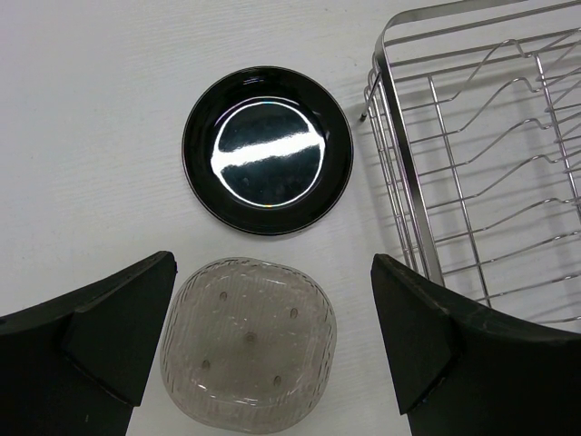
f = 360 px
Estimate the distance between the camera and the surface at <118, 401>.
102 millimeters
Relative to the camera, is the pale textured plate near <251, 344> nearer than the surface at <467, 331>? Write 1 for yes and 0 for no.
0
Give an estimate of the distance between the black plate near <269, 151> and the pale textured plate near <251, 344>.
174 millimeters
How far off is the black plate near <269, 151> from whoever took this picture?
322 millimeters
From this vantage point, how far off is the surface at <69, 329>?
79 millimeters
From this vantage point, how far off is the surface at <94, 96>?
320 millimeters
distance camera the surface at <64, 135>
316 millimeters
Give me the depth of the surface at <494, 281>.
344 millimeters
